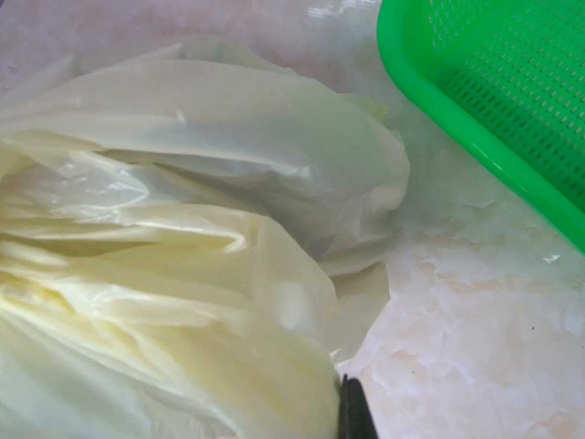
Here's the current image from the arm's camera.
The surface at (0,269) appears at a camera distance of ten centimetres.
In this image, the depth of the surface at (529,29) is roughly twenty-nine centimetres.
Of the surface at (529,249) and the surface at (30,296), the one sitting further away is the surface at (529,249).
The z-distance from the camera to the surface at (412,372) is twenty-eight centimetres.
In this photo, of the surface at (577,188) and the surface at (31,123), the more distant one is the surface at (577,188).
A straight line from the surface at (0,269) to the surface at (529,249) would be thirty-one centimetres long.
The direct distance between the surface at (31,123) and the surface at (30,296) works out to four centimetres.
